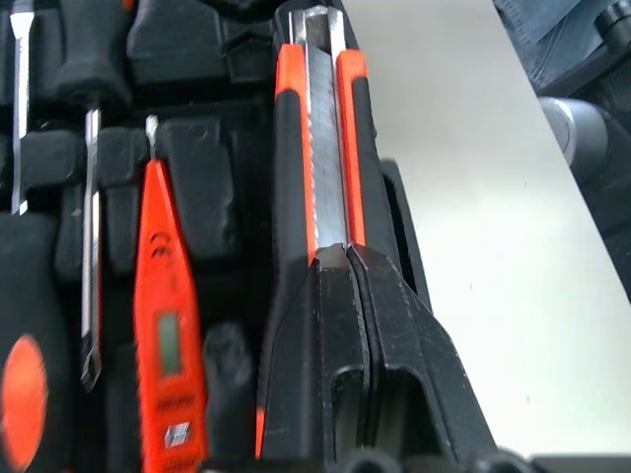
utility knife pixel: (320, 137)
